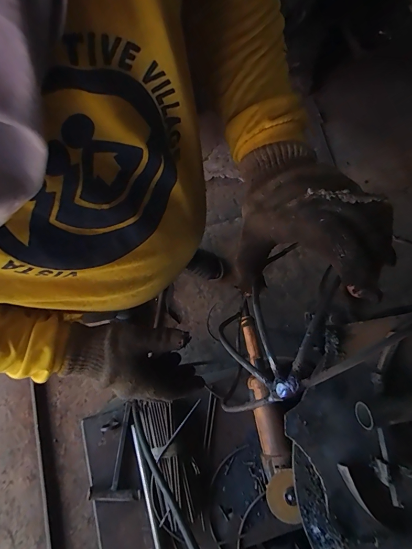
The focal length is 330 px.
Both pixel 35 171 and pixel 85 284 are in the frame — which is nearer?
pixel 35 171

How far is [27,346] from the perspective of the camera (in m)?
0.333

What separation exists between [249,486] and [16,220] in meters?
0.705

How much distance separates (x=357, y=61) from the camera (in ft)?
4.871

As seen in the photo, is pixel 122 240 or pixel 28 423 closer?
pixel 122 240

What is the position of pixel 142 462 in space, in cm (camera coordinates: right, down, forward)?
(-12.7, 37.4, 65.6)

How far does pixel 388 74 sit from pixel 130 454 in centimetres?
182.2

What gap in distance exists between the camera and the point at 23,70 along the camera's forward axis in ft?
0.433

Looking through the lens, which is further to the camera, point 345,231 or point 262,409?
point 262,409

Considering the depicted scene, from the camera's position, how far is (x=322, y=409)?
0.424 m

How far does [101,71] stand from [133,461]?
0.687m

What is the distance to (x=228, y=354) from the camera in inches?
48.09

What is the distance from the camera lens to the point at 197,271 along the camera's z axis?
1.319 metres

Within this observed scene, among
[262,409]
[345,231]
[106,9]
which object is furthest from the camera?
[262,409]

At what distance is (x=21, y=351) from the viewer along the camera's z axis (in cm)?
33.1

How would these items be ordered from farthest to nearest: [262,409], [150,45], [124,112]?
[262,409] > [124,112] > [150,45]

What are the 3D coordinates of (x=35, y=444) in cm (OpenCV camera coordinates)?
(-56.7, 56.7, 110.0)

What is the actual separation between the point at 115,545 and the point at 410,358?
2.067 ft

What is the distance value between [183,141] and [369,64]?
1.669 metres

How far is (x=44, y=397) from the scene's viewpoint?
114.5 centimetres

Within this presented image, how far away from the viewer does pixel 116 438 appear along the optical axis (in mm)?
667

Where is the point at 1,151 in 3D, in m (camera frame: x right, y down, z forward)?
(-0.096, -0.058, 0.155)

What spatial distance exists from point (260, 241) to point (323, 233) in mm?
63
